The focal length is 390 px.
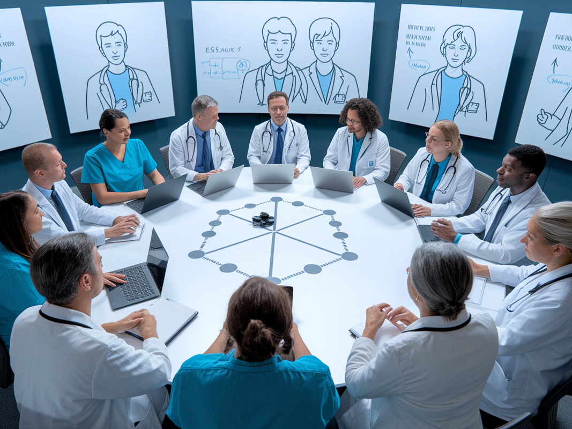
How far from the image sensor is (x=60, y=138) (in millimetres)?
4373

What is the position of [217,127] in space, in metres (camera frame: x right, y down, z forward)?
(-0.69, -0.88, 3.90)

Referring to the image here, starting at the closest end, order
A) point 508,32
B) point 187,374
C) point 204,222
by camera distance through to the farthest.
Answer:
point 187,374 < point 204,222 < point 508,32

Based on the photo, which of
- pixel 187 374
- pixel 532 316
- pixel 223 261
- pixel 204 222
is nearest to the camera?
pixel 187 374

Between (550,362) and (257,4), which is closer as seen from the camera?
(550,362)

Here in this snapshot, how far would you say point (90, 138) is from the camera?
15.2 feet

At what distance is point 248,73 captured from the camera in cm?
494

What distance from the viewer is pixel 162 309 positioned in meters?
1.80

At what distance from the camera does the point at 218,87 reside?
4.98 metres

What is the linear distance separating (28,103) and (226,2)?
2.51 metres

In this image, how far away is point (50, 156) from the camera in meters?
2.27

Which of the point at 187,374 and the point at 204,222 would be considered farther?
the point at 204,222

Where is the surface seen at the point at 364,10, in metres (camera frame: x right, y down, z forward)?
(0.93, -2.42, 4.65)

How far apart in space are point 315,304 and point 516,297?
2.94 ft

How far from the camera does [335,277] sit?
2095mm

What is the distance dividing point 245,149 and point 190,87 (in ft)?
3.60

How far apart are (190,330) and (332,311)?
66 centimetres

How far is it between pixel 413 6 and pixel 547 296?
3977mm

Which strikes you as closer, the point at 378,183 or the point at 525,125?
the point at 378,183

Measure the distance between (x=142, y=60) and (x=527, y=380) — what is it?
477 centimetres

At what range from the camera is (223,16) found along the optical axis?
4709 millimetres

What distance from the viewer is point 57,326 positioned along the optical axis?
4.23ft

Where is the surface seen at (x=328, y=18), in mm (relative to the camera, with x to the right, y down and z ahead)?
(509, -2371, 4718)
